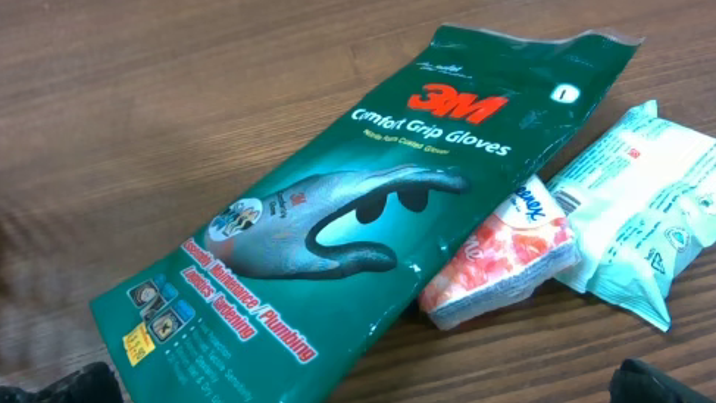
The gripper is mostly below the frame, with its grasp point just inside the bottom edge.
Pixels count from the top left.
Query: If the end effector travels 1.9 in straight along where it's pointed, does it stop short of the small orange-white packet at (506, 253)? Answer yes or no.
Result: Yes
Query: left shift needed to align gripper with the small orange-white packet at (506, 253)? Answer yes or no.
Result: No
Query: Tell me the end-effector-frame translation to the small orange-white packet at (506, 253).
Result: Right: 2.3 in, then down: 1.2 in, then forward: 4.1 in
